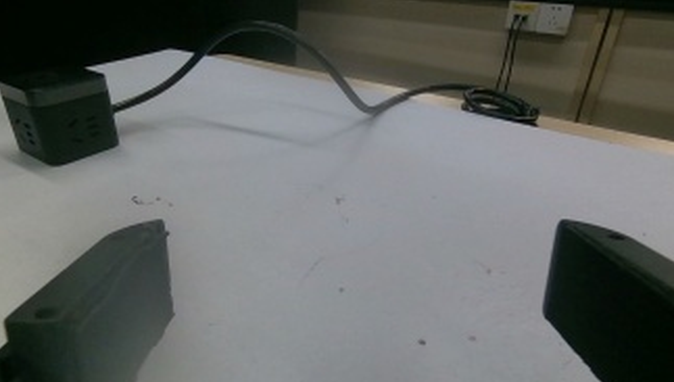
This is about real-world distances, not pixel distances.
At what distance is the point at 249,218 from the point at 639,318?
22.2 centimetres

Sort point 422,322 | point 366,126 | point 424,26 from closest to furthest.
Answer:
point 422,322 < point 366,126 < point 424,26

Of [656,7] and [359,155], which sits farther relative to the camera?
[656,7]

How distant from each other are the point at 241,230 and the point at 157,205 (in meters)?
0.063

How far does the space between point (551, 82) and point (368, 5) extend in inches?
25.45

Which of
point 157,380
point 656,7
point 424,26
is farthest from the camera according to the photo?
point 424,26

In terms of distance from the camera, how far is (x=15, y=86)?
0.303 meters

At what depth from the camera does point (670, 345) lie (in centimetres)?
6.9

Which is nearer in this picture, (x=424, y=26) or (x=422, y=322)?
(x=422, y=322)

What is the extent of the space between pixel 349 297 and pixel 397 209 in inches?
3.46

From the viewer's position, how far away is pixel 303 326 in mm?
195

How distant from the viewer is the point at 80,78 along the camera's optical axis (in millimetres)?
324

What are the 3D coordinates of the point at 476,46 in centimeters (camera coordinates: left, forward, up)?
(-43.3, 145.3, 44.7)

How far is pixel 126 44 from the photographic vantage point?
0.983 meters

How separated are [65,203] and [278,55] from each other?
1.192 metres

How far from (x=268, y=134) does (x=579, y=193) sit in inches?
9.43

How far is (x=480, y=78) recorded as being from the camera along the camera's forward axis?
1485 millimetres

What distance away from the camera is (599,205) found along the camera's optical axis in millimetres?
296

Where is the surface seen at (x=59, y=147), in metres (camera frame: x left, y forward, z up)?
(0.201, 0.320, 0.032)

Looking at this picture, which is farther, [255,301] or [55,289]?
[255,301]

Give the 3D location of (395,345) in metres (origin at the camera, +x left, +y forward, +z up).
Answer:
(-0.024, 0.187, -0.064)

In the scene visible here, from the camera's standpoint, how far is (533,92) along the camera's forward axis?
1427mm

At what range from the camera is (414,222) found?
0.893ft
